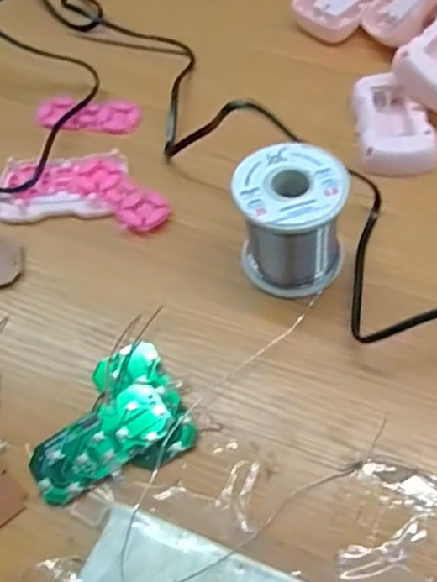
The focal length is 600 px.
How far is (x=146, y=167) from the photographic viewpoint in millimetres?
441

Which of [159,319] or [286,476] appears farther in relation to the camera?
[159,319]

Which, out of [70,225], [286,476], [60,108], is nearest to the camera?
[286,476]

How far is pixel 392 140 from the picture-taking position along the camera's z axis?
1.328ft

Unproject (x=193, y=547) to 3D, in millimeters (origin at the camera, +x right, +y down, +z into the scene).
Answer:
(-12, 123, 279)

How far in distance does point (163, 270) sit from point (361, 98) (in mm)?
189

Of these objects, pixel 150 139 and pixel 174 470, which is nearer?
pixel 174 470

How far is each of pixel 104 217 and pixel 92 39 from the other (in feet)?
0.641

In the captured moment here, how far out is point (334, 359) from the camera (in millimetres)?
335

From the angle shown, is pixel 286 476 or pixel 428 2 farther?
pixel 428 2

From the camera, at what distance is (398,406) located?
31.4cm

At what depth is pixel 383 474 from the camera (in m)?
0.291

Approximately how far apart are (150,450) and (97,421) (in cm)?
3.6

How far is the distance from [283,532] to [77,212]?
25.3 centimetres

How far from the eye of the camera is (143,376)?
0.338m

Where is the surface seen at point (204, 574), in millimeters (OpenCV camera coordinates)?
(-6, 133, 271)

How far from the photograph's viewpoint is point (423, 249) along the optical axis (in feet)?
1.228

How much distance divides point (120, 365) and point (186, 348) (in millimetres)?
38

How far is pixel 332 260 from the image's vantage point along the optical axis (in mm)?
366

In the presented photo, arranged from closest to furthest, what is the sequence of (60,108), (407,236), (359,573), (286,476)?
(359,573) < (286,476) < (407,236) < (60,108)

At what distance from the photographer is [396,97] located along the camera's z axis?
1.429 feet

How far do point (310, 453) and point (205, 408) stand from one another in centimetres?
6.3

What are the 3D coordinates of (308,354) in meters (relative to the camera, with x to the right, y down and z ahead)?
(0.052, 0.037, 0.338)
